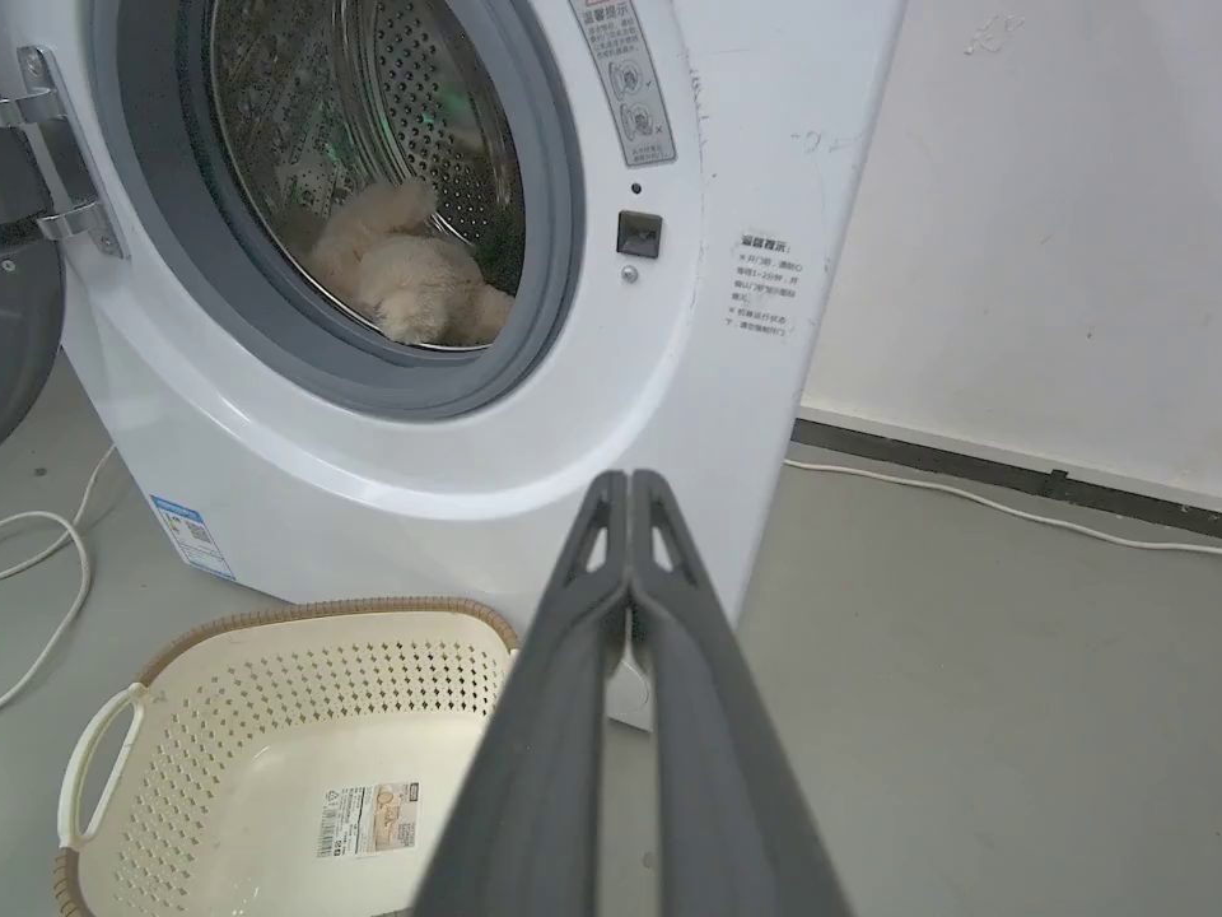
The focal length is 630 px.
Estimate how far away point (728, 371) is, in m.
0.349
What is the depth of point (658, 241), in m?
0.337
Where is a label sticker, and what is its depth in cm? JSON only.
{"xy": [371, 813], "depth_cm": 57.9}
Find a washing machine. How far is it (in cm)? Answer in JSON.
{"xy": [88, 161], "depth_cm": 43.9}
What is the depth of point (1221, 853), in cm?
55.7
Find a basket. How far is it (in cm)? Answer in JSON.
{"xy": [308, 708], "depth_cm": 61.7}
